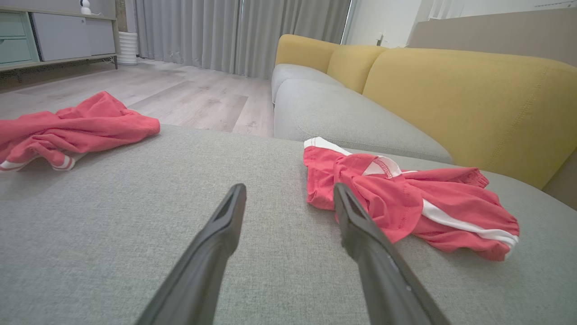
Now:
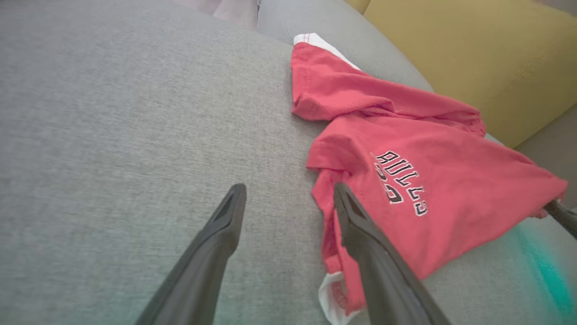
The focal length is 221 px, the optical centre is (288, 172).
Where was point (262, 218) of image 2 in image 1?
[294, 297]
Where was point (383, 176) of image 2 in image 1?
hidden
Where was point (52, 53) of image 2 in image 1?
[145, 193]
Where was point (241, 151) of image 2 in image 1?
[274, 245]
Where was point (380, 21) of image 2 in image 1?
[378, 96]
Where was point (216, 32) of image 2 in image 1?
[246, 150]
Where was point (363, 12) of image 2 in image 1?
[362, 92]
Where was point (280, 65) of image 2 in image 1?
[295, 166]
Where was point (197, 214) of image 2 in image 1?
[248, 298]
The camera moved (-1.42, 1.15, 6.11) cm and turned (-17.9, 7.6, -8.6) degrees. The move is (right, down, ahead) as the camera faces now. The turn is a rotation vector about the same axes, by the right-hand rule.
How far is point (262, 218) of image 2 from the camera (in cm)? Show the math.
Same point in image 1: (294, 297)
Lens distortion: small
With the camera's turn undone = (294, 297) rotated by (17.9, -7.6, 8.6) degrees = (253, 216)
Parallax in x = 253 - 262 = -9 px, too small to triangulate
Estimated depth ~ 12.9 cm
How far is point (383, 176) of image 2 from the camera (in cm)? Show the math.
Same point in image 1: hidden, so can't triangulate
Estimated depth ~ 16.2 cm
